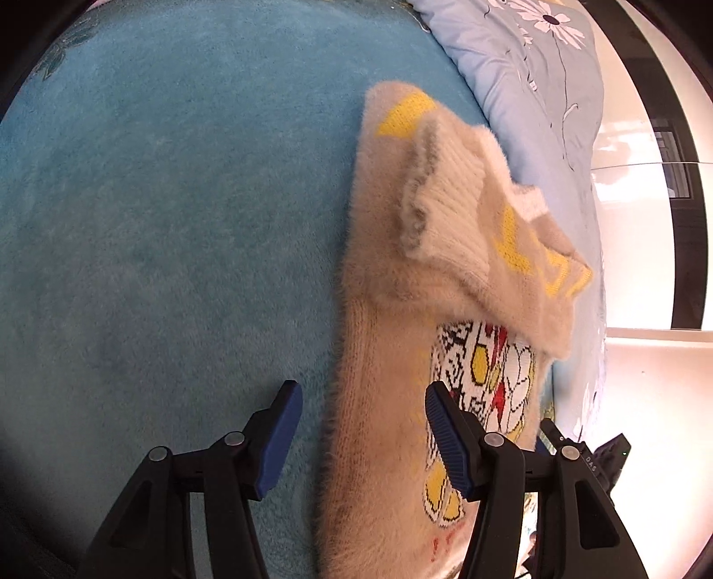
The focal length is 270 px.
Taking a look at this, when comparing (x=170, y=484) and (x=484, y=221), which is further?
(x=484, y=221)

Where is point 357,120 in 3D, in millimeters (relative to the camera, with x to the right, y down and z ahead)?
(-2, -124, 145)

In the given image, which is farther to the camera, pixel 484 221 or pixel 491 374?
pixel 491 374

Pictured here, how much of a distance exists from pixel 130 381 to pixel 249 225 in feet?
0.285

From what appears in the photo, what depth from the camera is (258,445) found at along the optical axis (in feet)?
0.238

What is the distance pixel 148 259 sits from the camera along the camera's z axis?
85mm

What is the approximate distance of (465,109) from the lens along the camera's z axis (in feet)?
0.756

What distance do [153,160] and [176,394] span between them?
10.3cm

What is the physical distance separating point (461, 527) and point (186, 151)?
344 millimetres

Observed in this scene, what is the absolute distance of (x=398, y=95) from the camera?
0.397 ft

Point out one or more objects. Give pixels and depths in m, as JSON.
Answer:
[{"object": "ribbed cuff", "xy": [446, 209], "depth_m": 0.114}, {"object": "fluffy beige sweater", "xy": [392, 356], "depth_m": 0.147}, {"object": "teal blanket", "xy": [156, 223], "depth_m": 0.086}]

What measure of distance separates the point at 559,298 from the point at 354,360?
25.4 centimetres

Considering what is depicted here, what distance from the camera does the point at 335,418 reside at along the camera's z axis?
133 mm

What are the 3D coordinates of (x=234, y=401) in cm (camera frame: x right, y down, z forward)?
(-5.6, 4.0, 10.8)

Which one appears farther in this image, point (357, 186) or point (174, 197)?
point (357, 186)

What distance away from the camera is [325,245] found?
135 mm

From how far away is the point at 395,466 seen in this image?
137mm

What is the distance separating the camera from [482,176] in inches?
5.40
